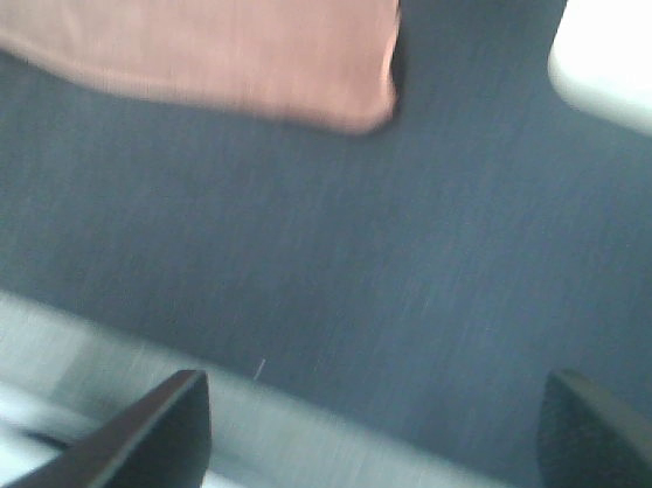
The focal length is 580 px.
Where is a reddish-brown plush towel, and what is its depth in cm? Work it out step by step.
Pixel: (307, 61)
Endpoints: (40, 65), (389, 65)
Size in pixels = 389 − 40 = 349 px
Real size ≈ 22.8 cm
Distance = focal length × real size / size in pixels = 580 × 22.8 / 349 = 37.9 cm
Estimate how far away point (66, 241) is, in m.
0.353
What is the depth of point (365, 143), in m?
0.380
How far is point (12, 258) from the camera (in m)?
0.349
